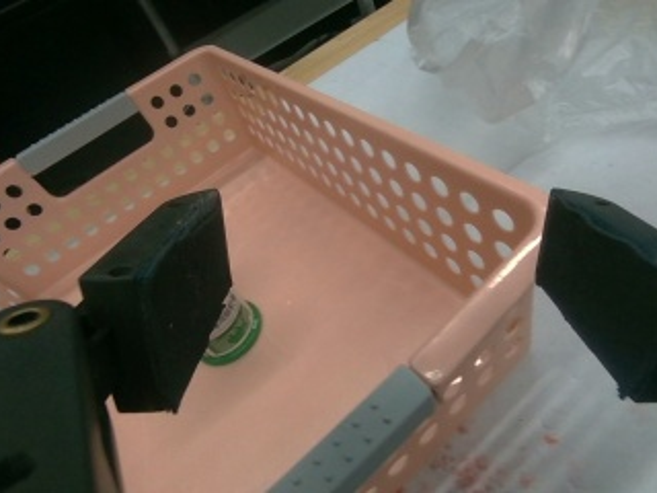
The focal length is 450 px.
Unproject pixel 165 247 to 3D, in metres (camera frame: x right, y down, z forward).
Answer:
(-0.029, 0.000, 0.081)

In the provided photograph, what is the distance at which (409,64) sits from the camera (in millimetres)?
374

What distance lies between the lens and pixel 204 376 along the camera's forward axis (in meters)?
0.233

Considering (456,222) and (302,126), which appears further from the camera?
(302,126)

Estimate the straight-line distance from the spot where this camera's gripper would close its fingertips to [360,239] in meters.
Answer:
0.150

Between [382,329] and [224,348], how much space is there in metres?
0.081

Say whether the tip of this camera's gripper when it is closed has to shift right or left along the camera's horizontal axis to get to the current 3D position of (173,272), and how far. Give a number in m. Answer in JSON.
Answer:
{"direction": "left", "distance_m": 0.041}

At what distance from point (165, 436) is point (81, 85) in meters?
1.635

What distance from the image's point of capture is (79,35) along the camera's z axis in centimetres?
142.9

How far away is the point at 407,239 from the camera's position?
22.3 centimetres

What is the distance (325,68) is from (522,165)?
272 millimetres

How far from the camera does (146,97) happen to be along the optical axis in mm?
308

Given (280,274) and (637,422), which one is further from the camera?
(280,274)

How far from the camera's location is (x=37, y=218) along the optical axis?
0.306 metres

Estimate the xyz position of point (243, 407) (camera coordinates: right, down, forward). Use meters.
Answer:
(-0.040, 0.076, 0.214)

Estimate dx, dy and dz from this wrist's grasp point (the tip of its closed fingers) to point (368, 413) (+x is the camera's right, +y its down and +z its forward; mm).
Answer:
(-3, 44, -2)

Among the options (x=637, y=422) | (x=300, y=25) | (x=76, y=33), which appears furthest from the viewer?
(x=300, y=25)

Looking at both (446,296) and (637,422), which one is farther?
(446,296)

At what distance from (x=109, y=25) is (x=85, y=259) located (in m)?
1.385

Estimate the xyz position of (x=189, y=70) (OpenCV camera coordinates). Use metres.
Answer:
(-0.095, -0.121, 0.314)

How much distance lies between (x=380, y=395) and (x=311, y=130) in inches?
6.65

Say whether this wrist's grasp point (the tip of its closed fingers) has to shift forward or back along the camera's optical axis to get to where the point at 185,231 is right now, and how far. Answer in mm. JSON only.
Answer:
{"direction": "back", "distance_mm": 18}

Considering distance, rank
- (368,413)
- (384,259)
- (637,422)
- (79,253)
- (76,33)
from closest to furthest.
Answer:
(368,413), (637,422), (384,259), (79,253), (76,33)

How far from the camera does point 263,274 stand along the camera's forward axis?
26.6 centimetres

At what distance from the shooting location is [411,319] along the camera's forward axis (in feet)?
0.697

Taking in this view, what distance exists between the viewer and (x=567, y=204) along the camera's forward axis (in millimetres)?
92

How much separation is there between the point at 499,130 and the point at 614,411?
0.184 metres
